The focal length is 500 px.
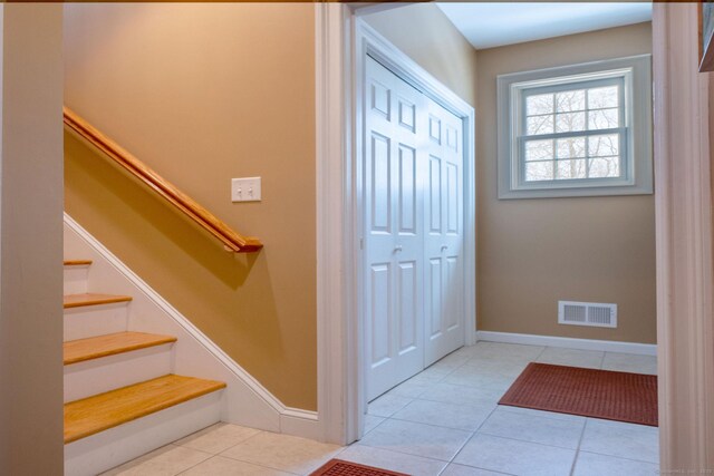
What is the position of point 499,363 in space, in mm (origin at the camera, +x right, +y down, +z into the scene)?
(977, 866, 3461)

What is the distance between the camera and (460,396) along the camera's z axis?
2738 mm

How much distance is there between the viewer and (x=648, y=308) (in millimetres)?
3703

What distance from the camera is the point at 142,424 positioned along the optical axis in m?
1.94

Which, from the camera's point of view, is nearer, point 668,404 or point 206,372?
point 668,404

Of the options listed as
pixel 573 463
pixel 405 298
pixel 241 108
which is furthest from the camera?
pixel 405 298

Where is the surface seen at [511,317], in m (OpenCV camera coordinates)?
(1.28, 0.65, 4.16)

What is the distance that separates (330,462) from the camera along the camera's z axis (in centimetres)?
189

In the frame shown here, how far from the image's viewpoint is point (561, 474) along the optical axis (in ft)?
5.95

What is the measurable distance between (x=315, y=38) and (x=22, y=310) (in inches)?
60.6

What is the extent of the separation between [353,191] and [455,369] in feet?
5.73

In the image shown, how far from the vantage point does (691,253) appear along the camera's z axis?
1.42 meters

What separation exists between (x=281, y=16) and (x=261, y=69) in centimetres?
24

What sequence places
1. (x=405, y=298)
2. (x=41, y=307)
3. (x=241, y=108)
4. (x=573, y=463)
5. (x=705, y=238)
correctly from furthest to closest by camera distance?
(x=405, y=298) > (x=241, y=108) > (x=573, y=463) > (x=705, y=238) > (x=41, y=307)

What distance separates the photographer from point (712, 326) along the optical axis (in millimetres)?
1381

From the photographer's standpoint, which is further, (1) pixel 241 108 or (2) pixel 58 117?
(1) pixel 241 108

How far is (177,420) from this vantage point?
6.88 feet

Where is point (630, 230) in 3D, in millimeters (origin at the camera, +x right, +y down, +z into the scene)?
(2037, -58, 3748)

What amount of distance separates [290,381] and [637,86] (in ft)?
10.9

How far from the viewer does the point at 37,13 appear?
106cm

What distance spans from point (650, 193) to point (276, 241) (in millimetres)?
2907

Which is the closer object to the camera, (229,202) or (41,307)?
(41,307)

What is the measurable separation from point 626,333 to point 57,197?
388cm
